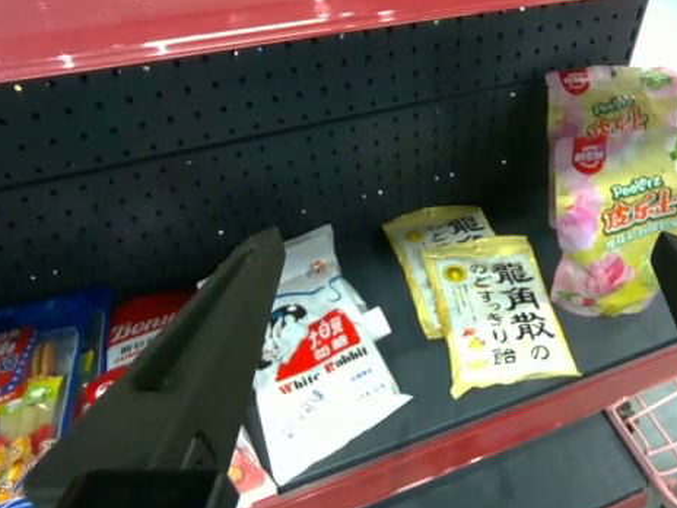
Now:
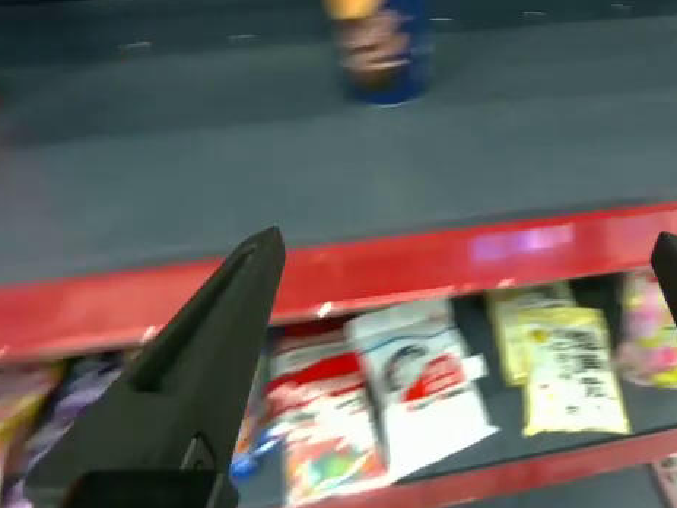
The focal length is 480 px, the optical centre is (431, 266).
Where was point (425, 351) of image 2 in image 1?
[305, 311]
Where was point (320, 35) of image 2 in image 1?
out of view
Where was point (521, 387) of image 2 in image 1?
[443, 338]
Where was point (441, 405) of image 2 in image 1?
[328, 377]
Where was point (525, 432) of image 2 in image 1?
[453, 393]
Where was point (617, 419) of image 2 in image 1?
[563, 360]
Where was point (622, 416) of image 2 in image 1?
[567, 356]
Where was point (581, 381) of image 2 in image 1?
[513, 320]
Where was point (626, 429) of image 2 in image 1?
[574, 371]
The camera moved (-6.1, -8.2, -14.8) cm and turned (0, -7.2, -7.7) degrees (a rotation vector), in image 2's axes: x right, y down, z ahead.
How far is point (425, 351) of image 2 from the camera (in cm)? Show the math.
In image 1: (305, 311)
Lens distortion: small
With the camera's turn undone = (305, 311) rotated by (0, 7.2, 7.7) degrees = (363, 297)
Parallax in x = 363 - 425 = -62 px
Pixels from centre = 363 - 431 = -68 px
Depth = (focal length * move right - pixels from centre * move ahead) / parallax = (480 * (-6.1) - (-68) * (-14.8)) / (-62) = (-2928 - 1006.4) / (-62) = -3934.4 / (-62) = 63.5 cm
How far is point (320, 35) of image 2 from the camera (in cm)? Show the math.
In image 1: out of view, so can't triangulate
Estimated depth ~ 47.2 cm
